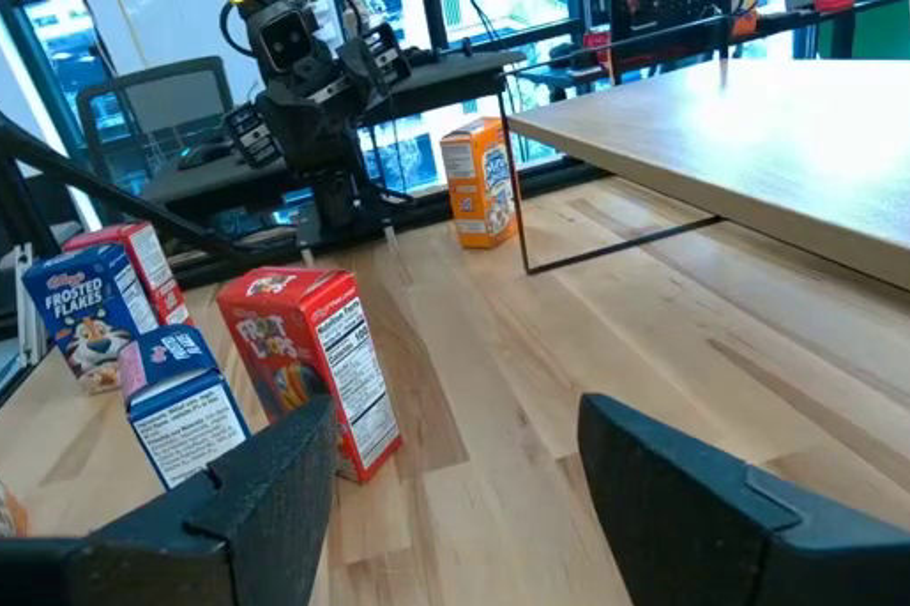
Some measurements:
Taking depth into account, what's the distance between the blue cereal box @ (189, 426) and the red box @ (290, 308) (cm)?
approx 7.9 centimeters
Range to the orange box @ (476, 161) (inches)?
Looks like 22.9 inches.
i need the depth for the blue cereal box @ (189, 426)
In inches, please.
9.3 inches from the camera.
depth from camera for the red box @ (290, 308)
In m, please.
Approximately 0.289 meters.
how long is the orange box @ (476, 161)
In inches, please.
It's about 5.1 inches long.
